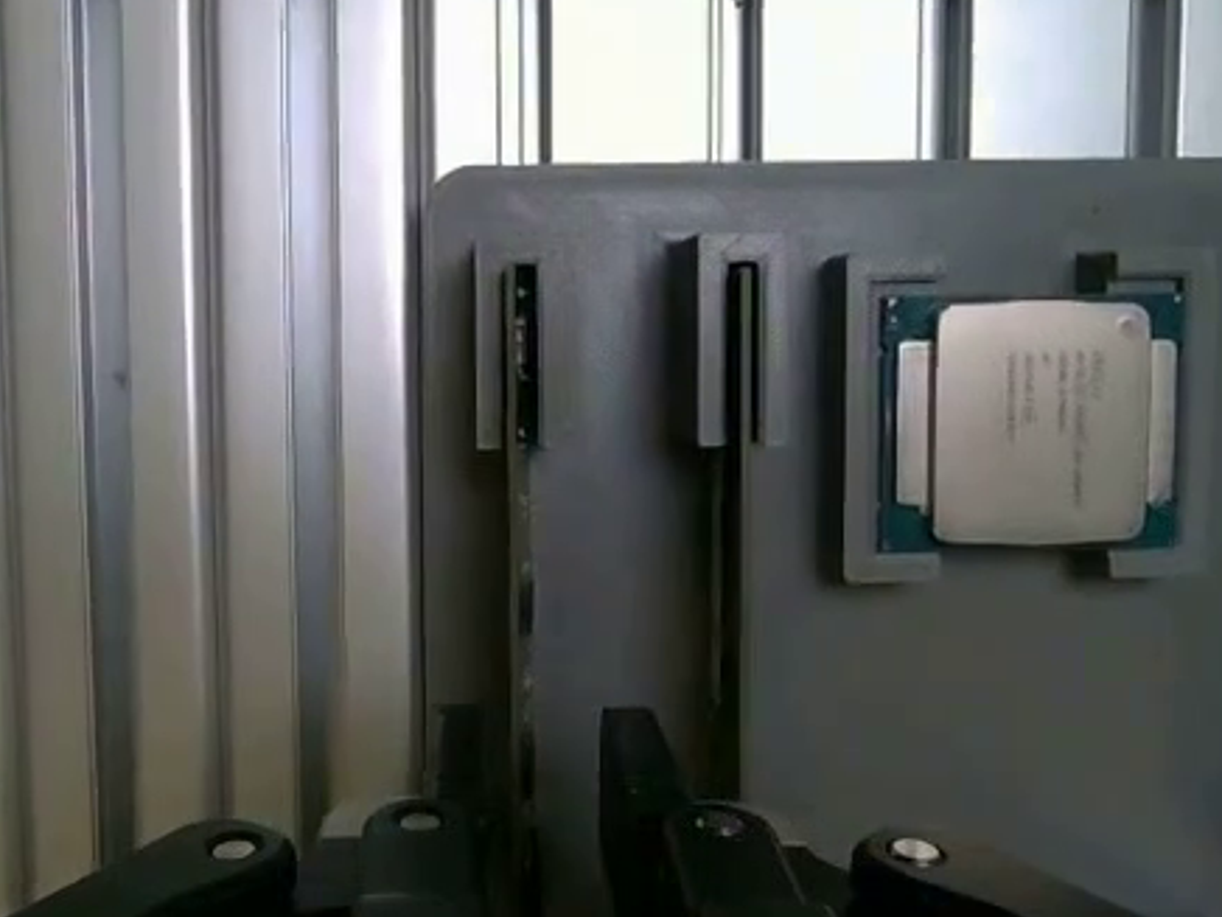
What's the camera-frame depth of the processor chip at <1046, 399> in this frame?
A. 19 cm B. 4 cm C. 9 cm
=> A.
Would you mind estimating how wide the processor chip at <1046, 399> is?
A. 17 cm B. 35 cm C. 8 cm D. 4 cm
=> D.
